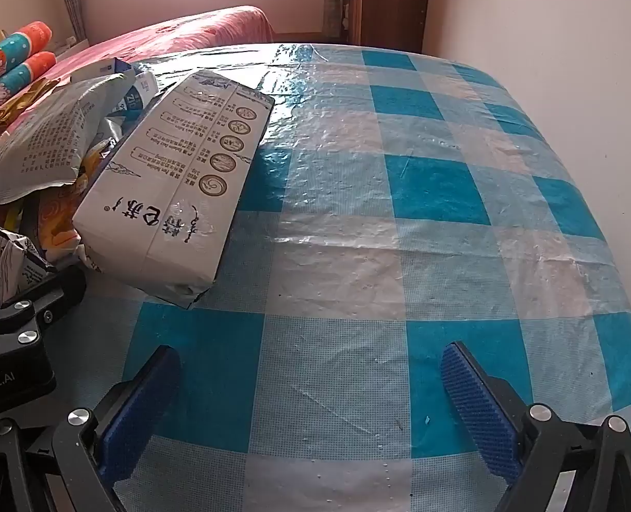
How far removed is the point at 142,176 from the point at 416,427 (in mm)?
133

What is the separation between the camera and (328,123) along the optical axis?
0.682ft

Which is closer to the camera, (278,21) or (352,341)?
(352,341)

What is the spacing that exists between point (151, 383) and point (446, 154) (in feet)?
0.672

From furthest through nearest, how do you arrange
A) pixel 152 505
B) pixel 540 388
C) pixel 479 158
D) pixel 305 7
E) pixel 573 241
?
pixel 305 7 > pixel 479 158 > pixel 573 241 > pixel 540 388 > pixel 152 505

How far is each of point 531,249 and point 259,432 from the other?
0.521 ft

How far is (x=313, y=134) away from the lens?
200mm

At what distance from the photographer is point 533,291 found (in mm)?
129

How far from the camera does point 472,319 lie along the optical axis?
0.398 ft

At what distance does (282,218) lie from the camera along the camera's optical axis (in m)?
0.154

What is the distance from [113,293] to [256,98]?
0.128 m

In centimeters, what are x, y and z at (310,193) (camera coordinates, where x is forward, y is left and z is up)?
(16.5, 0.3, 3.3)

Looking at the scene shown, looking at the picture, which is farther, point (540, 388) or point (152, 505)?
point (540, 388)

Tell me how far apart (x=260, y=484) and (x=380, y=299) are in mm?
86

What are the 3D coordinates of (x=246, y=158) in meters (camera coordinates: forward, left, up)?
(0.132, 0.030, 0.043)

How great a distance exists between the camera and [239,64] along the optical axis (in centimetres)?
29.1

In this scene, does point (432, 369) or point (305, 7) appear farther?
point (305, 7)

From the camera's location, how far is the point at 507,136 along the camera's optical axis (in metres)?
0.213

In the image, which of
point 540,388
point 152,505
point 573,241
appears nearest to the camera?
point 152,505

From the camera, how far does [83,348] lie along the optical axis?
0.110m

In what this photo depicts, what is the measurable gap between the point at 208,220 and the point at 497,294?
12.7cm

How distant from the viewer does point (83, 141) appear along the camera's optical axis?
0.130 metres

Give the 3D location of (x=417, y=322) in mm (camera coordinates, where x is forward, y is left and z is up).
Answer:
(121, -41, -27)
